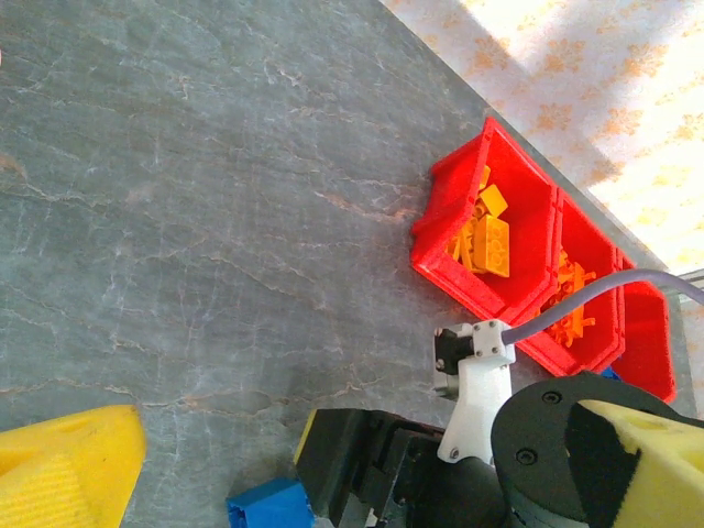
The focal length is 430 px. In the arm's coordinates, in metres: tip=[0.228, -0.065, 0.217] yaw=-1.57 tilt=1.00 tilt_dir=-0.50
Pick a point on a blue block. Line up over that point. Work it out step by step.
Blue block: at (275, 505)
Spot straight below the gripper: (144, 431)
Offset right in the image ≈ 0.073 m
Offset up in the image ≈ -0.041 m
Image right, in the arm's axes = (cos(yaw), sin(yaw)) = (cos(-1.57), sin(-1.57)) = (0.001, -1.000)
Image up, in the arm's axes = (-sin(yaw), cos(yaw)) = (1.000, 0.001)
Move = offset right × image right + offset up × image up = 0.073 × (0.001, -1.000) + (-0.041) × (1.000, 0.001) = (-0.041, -0.073) m
Goal = tip + move = (0.228, -0.065) + (-0.041, -0.073) = (0.187, -0.138) m
Distance to move = √((-0.041)² + (-0.073)²) = 0.084 m
Already lined up (within 0.02 m)? 0.084 ≥ 0.02, so no
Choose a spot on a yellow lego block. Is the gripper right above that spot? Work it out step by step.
Yellow lego block: at (492, 230)
Spot straight below the gripper: (144, 431)
Offset right in the image ≈ 0.303 m
Offset up in the image ≈ 0.199 m
Image right, in the arm's axes = (cos(yaw), sin(yaw)) = (cos(-1.57), sin(-1.57)) = (0.001, -1.000)
Image up, in the arm's axes = (-sin(yaw), cos(yaw)) = (1.000, 0.001)
Move = offset right × image right + offset up × image up = 0.303 × (0.001, -1.000) + 0.199 × (1.000, 0.001) = (0.199, -0.303) m
Goal = tip + move = (0.228, -0.065) + (0.199, -0.303) = (0.427, -0.368) m
Distance to move = √(0.199² + (-0.303)²) = 0.363 m
Lined up (within 0.02 m)? 0.363 ≥ 0.02, so no
